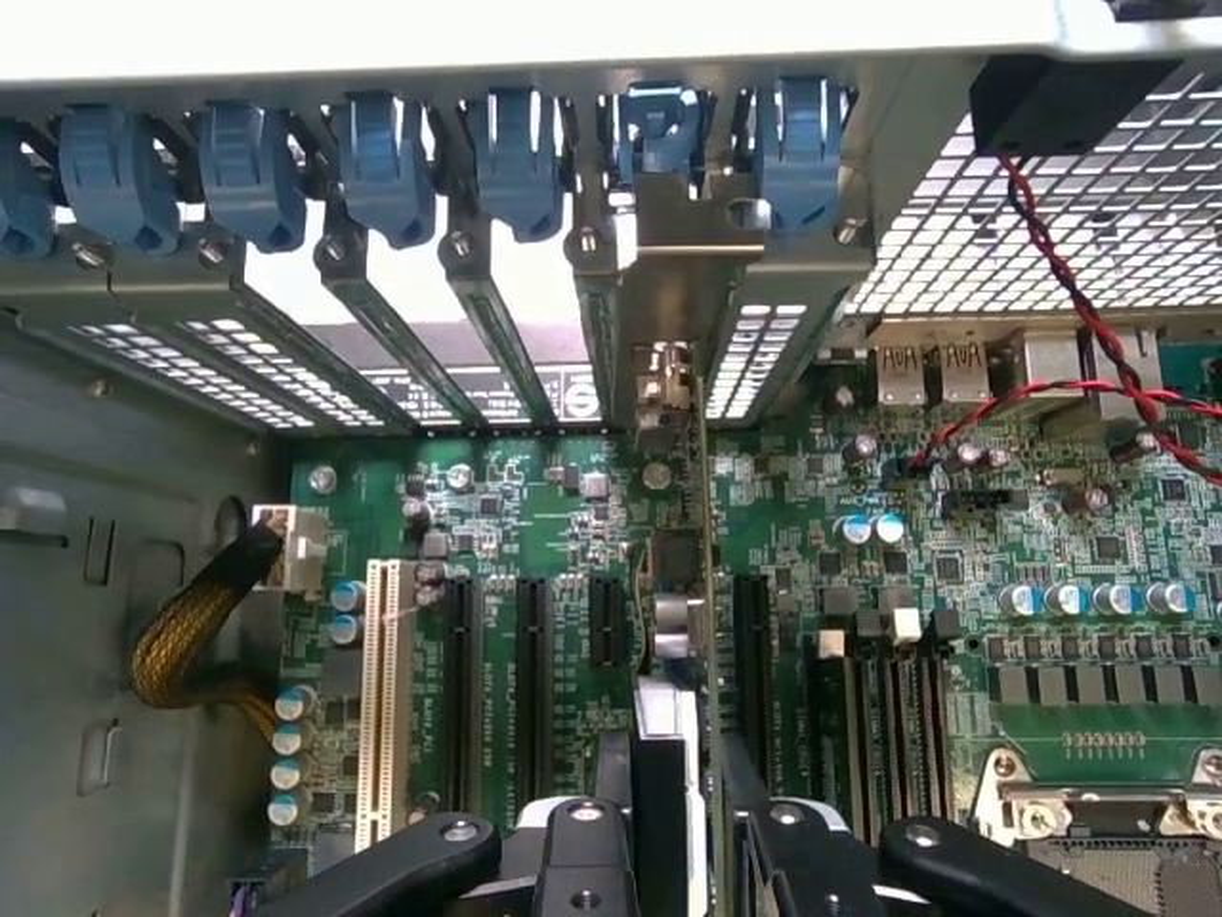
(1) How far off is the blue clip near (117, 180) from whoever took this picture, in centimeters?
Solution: Roughly 11 centimeters from the viewpoint.
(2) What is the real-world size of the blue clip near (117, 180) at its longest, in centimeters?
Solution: That's around 2 centimeters.
